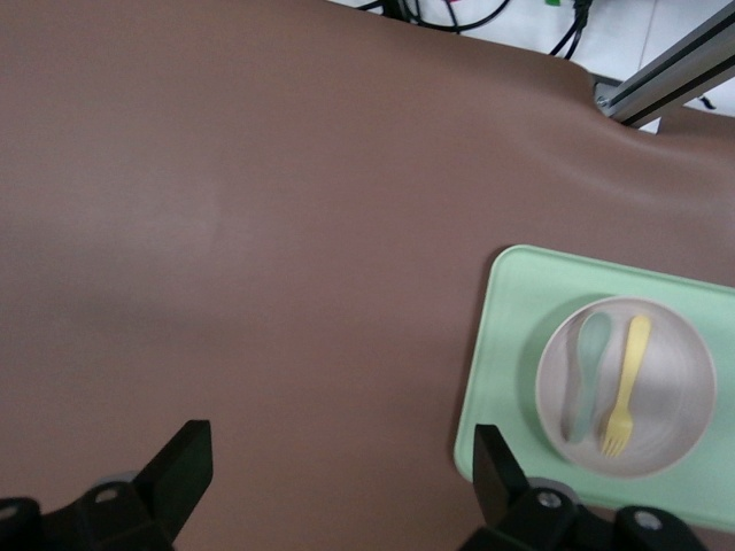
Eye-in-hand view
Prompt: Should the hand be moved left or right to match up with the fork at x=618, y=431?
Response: Right

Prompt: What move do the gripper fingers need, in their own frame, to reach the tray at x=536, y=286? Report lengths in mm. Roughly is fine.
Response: 192 mm to the right, then 27 mm up, then 329 mm forward

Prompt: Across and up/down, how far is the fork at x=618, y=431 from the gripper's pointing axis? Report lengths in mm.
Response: 271 mm to the right, then 123 mm down

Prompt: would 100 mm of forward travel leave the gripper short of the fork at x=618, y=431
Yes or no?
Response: Yes

